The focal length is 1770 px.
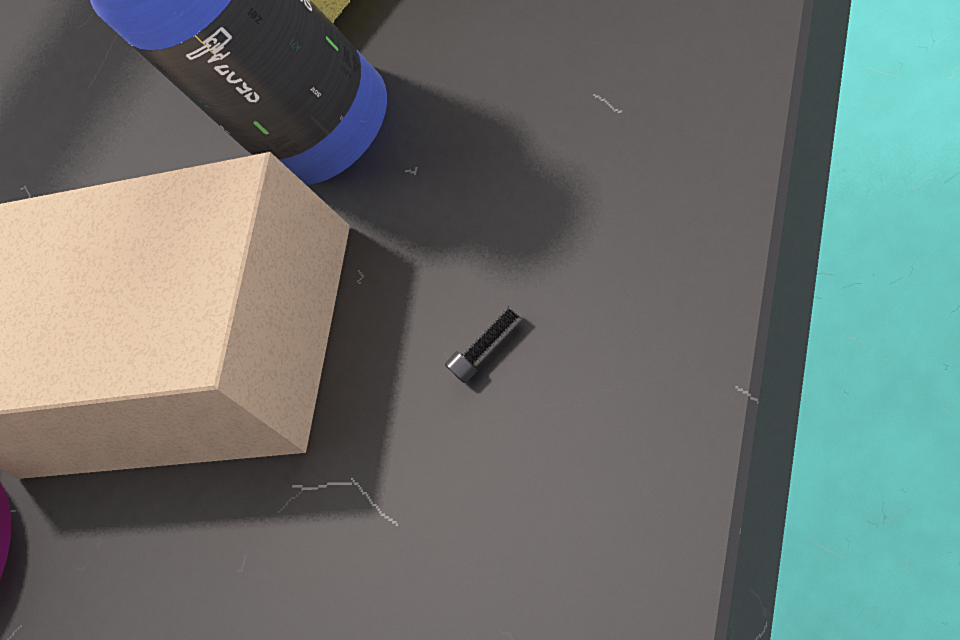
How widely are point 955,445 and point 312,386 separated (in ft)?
2.67

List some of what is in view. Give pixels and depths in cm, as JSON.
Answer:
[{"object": "box", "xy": [165, 319], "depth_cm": 47.7}]

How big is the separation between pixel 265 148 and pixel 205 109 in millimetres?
22

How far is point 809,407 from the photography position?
128.4cm

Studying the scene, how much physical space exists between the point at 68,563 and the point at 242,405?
8.9cm

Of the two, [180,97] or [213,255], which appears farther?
[180,97]

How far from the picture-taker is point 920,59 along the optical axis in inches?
54.23

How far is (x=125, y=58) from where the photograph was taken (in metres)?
0.61

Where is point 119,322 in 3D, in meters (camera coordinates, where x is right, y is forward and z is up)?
(-0.099, 0.485, -0.001)

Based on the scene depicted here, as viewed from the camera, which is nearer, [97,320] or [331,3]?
[97,320]

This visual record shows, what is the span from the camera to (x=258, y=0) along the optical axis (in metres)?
0.48

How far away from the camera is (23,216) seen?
1.731 feet

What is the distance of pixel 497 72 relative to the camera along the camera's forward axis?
521 millimetres

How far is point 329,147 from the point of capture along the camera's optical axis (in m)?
0.52

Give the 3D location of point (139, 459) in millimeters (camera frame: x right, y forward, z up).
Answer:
(-98, 510, -40)

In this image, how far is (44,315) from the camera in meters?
0.50

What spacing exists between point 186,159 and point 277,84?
8.1 centimetres

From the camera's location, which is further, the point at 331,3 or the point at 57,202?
the point at 331,3
